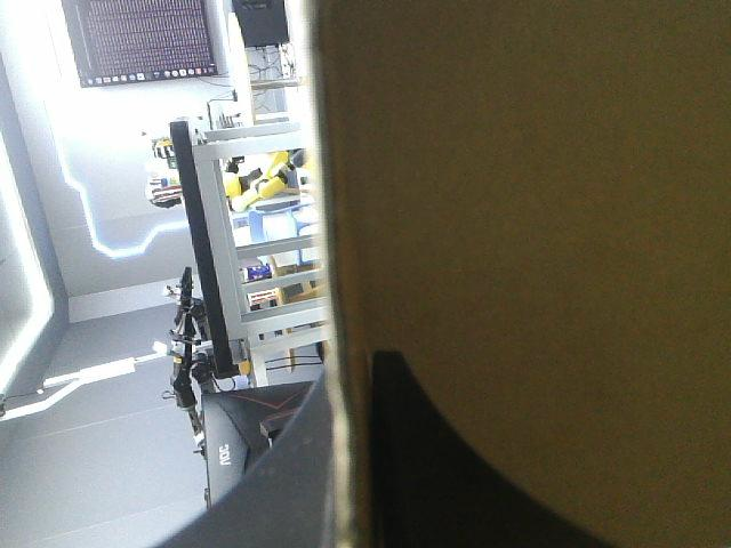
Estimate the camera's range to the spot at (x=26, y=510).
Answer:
259.9cm
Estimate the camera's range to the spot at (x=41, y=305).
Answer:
379.6cm
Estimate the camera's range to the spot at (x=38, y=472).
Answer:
279.7cm
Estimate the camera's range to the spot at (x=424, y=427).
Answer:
8.6cm
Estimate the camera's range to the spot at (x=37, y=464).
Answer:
284.1cm
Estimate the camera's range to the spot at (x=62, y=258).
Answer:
401.9cm
